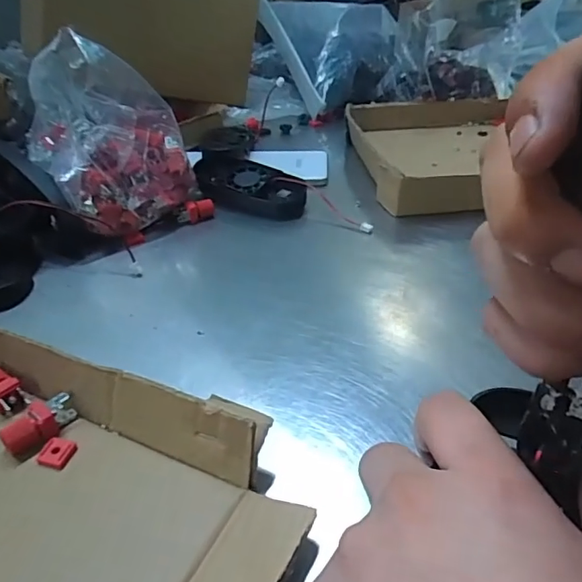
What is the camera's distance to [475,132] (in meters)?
0.599

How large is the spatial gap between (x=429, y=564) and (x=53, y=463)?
0.178 meters

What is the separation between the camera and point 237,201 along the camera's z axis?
0.449m

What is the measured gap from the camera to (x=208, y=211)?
443mm

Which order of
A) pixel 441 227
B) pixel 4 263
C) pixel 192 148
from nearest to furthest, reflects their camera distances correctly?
pixel 4 263, pixel 441 227, pixel 192 148

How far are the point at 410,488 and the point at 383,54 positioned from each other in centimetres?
66.6

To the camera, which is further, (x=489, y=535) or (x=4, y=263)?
(x=4, y=263)

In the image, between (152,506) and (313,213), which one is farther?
(313,213)

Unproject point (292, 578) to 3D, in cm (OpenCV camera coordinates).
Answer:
(0.0, 10.2, 18.2)

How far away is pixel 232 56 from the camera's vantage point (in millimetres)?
685

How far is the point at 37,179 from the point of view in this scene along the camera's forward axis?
38.5 cm

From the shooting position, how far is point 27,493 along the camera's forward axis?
22.4cm

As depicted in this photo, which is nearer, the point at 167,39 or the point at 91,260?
the point at 91,260

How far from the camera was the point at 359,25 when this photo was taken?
2.246 ft

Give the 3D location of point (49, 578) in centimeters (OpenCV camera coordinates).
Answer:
(-9.0, 10.7, 19.2)

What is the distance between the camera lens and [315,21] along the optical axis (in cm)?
71.0

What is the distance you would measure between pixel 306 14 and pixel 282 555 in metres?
0.704

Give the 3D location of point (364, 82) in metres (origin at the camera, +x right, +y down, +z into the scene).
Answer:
(0.096, -0.270, 0.668)

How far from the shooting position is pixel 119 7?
56.5cm

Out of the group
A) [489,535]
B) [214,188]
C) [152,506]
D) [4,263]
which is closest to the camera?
[489,535]

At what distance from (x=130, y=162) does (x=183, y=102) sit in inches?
9.90

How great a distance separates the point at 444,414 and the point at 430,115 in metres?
0.521

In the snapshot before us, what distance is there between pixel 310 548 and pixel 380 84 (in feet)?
1.994
